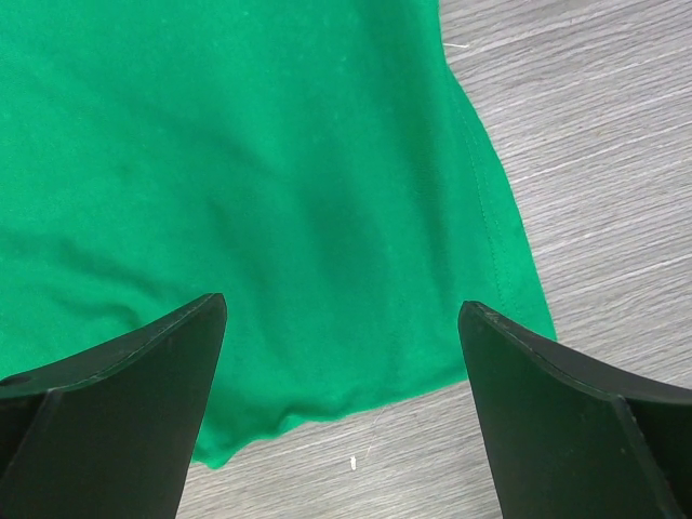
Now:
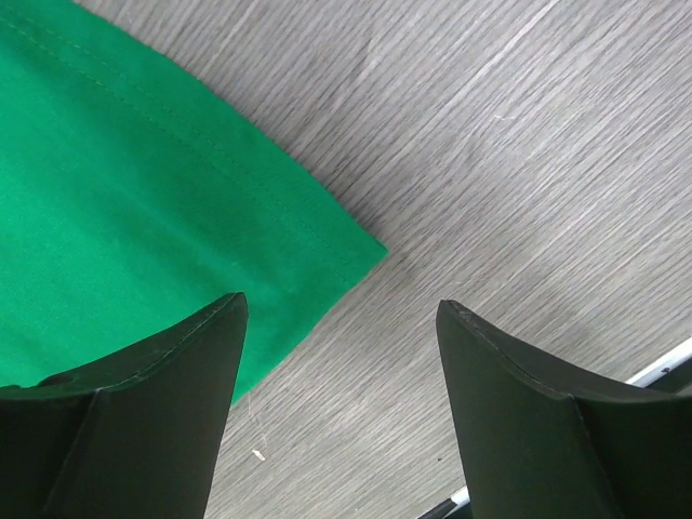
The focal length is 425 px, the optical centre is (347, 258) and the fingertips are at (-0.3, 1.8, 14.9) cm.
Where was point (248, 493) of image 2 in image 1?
[316, 496]
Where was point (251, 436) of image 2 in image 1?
[360, 443]
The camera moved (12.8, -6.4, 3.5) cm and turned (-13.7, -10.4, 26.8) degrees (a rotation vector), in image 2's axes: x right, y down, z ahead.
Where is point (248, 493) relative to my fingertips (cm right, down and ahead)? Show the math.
Same point in image 1: (316, 496)
Lens distortion: small
With the camera's turn undone = (316, 496) rotated by (13.7, 10.4, -26.8) degrees = (471, 356)
Shift in x = 471 - 248 = 223 px
Pixels from centre = 471 - 347 = 124 px
Depth = (focal length * move right - pixels from centre * move ahead) / shift = (425 * 12.8 - 124 * 3.5) / 223 = (5440 - 434) / 223 = 5006 / 223 = 22.4 cm
Right of the camera: about -5.3 cm
Down from the camera: about 12.5 cm
Offset = (right, down, depth) - fingertips = (-5.3, 12.5, 22.4) - (-0.3, 1.8, 14.9) = (-5.0, 10.7, 7.5) cm
If I closed now, would that point be between the fingertips? no
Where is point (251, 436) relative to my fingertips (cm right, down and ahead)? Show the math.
Same point in image 1: (360, 443)
Lens distortion: small
With the camera's turn undone = (360, 443) rotated by (13.7, 10.4, -26.8) degrees = (490, 297)
Shift in x = 490 - 251 = 239 px
Pixels from centre = 490 - 347 = 143 px
Depth = (focal length * move right - pixels from centre * move ahead) / shift = (425 * 12.8 - 143 * 3.5) / 239 = (5440 - 500.5) / 239 = 4939.5 / 239 = 20.7 cm
Right of the camera = (x - centre x) * depth / focal length = (251 - 347) * 20.7 / 425 = -4.7 cm
Down from the camera = (y - centre y) * depth / focal length = (436 - 258) * 20.7 / 425 = 8.7 cm
Offset = (right, down, depth) - fingertips = (-4.7, 8.7, 20.7) - (-0.3, 1.8, 14.9) = (-4.4, 6.9, 5.8) cm
If I closed now, would that point be between the fingertips? no
